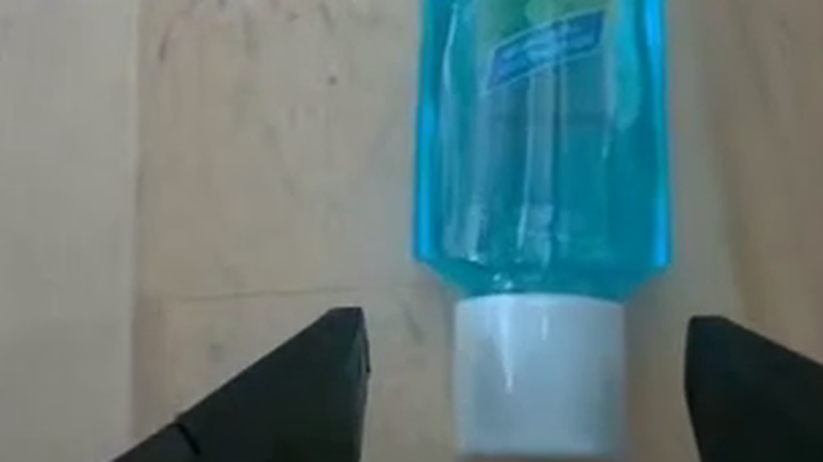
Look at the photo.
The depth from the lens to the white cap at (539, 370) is 11 centimeters.
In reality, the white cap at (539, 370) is 2 centimeters wide.
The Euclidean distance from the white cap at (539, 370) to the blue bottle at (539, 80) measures 4 centimeters.
